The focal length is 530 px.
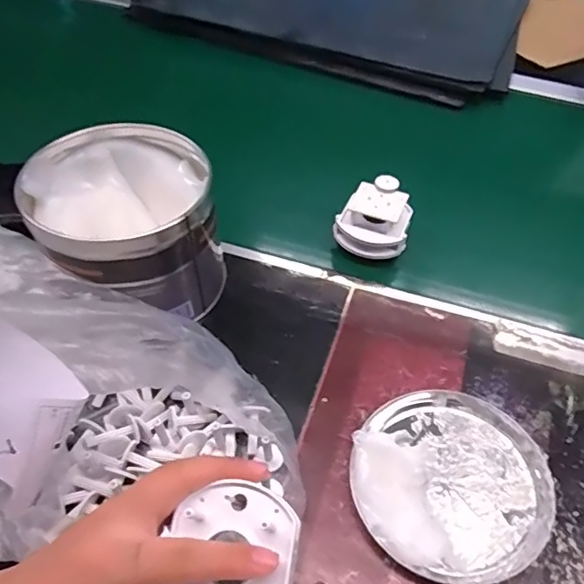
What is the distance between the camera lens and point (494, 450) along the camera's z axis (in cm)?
35.0

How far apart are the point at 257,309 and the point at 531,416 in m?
0.226

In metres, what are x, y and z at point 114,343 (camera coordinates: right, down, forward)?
(-0.109, 0.033, 0.329)

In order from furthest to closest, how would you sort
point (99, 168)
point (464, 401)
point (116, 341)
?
point (99, 168)
point (464, 401)
point (116, 341)

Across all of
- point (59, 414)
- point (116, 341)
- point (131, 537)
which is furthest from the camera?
point (116, 341)

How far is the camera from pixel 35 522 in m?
0.300

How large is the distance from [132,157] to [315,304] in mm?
181

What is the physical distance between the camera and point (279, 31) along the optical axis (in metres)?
0.740

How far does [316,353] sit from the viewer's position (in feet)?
1.327

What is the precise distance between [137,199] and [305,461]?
0.242 meters

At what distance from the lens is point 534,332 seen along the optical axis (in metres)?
0.422

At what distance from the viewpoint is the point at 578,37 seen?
832 mm

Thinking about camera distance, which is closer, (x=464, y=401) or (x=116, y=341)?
(x=116, y=341)

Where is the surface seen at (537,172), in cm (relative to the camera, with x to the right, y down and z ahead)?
(36.7, -17.4, 79.8)

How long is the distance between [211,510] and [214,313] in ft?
0.699

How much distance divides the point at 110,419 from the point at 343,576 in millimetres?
184

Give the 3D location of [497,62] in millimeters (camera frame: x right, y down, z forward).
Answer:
(267, -292, 711)

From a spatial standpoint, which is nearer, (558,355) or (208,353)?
(208,353)

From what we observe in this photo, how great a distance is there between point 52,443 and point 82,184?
0.210 metres

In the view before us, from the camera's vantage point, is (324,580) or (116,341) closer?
(324,580)

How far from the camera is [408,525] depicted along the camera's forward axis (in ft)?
0.973

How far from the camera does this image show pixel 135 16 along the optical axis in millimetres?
794

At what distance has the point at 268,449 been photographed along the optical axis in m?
0.347
